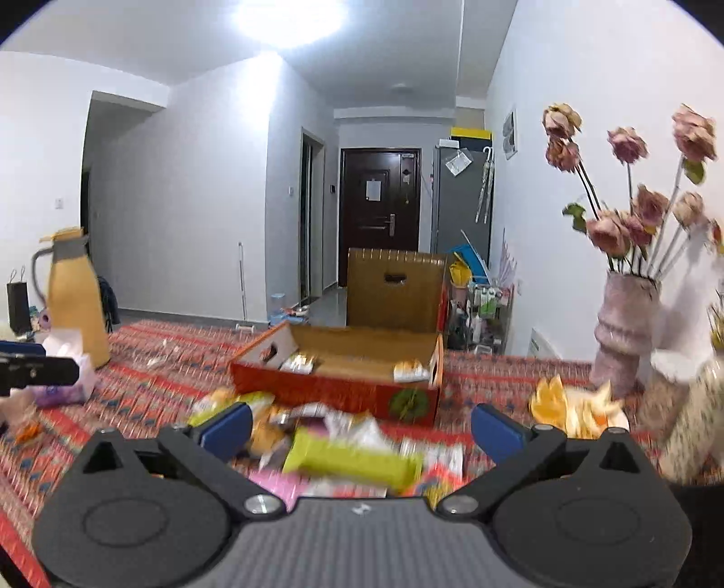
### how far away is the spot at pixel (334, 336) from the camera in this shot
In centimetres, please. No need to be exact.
69 cm

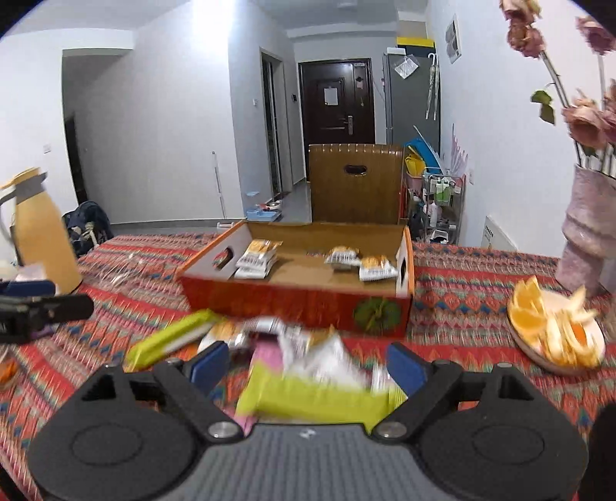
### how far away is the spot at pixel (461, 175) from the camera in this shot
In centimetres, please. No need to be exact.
171 cm

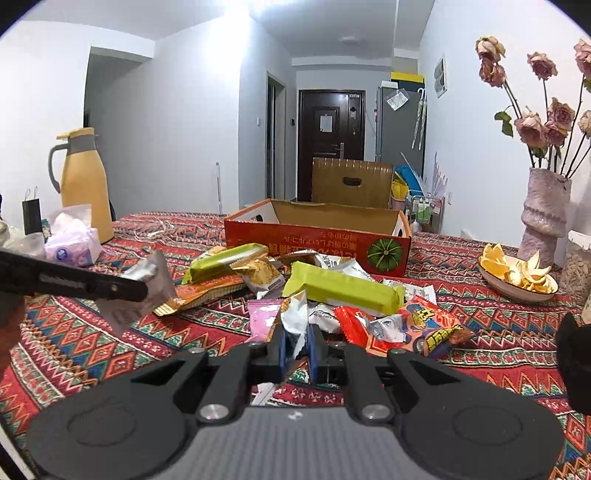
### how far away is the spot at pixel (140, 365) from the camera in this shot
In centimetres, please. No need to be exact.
23 cm

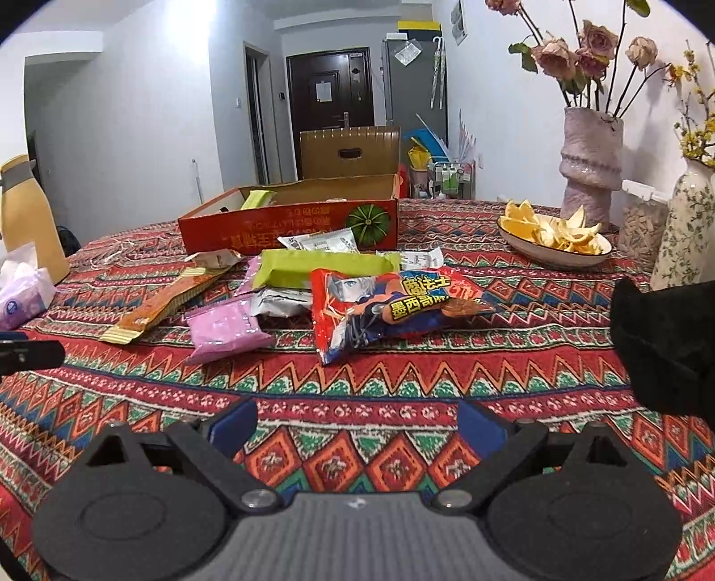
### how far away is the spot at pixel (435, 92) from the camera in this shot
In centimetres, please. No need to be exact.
237 cm

